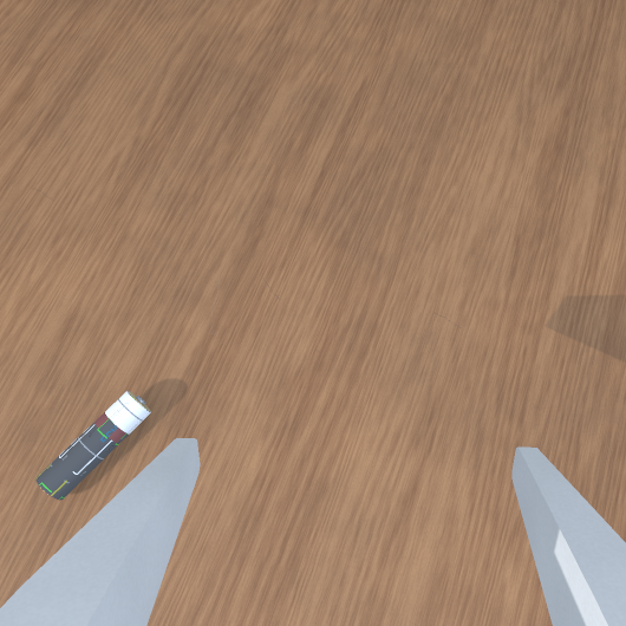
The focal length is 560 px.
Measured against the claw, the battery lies left.
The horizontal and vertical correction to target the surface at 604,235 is 123 millimetres right and 15 millimetres up.
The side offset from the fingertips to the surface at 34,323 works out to 159 millimetres left.
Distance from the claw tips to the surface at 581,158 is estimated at 229 millimetres.
